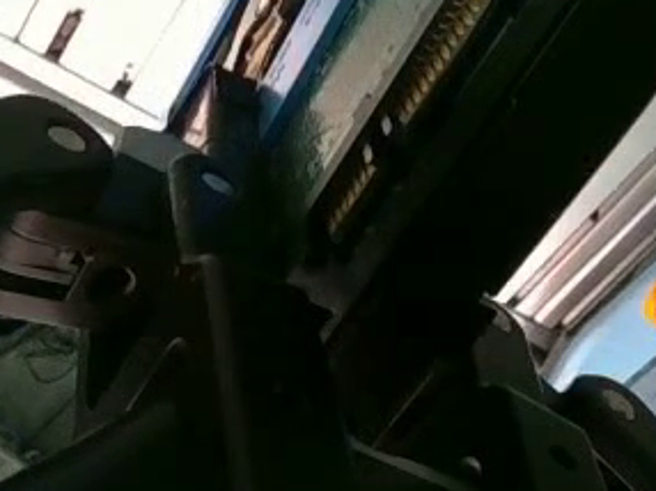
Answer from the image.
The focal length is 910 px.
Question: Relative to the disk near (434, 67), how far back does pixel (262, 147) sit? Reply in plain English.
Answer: Compared with the disk near (434, 67), pixel (262, 147) is farther from the lens by 0.034 meters.

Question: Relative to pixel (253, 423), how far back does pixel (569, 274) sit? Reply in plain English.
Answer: Compared with pixel (253, 423), pixel (569, 274) is farther from the lens by 0.507 meters.

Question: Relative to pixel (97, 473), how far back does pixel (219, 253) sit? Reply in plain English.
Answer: Compared with pixel (97, 473), pixel (219, 253) is farther from the lens by 0.033 meters.

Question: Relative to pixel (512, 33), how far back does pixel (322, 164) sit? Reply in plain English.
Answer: Compared with pixel (512, 33), pixel (322, 164) is farther from the lens by 0.022 meters.

